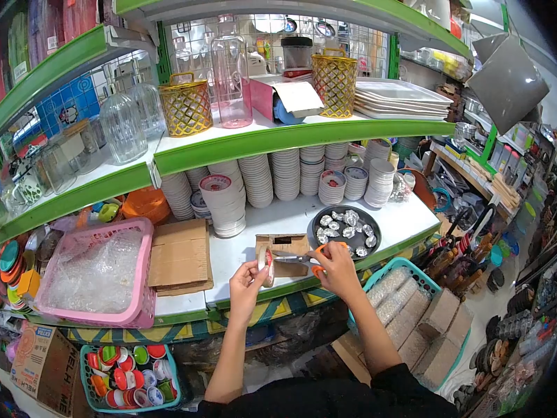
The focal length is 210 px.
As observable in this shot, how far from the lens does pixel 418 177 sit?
1104mm

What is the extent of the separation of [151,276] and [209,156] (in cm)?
34.0

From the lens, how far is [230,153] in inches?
14.29

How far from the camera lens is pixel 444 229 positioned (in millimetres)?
861

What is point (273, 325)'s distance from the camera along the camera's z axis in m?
0.78

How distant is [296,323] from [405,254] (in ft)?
1.73

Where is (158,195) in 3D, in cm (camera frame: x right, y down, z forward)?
(-44.4, -5.0, 70.2)

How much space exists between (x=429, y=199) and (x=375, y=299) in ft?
2.98

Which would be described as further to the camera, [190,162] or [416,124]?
[416,124]

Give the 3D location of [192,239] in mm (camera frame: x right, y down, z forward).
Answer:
(-232, 83, 543)

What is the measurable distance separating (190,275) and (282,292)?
232 millimetres

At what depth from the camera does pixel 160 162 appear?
0.32 meters

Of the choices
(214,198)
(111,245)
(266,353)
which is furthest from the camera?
(266,353)

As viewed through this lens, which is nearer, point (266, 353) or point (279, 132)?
point (279, 132)

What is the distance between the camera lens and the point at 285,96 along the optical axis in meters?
0.33

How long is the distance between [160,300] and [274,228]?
408mm

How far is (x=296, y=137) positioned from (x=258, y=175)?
28.0cm

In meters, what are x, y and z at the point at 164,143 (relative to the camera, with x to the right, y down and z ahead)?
(-0.218, -0.127, 0.355)

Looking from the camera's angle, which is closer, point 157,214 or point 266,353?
point 157,214

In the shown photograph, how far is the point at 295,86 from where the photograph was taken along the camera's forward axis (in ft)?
1.14

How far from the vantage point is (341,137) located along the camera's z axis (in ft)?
1.32

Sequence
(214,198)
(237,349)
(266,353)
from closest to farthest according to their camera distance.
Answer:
(237,349), (214,198), (266,353)

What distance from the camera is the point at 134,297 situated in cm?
34.1
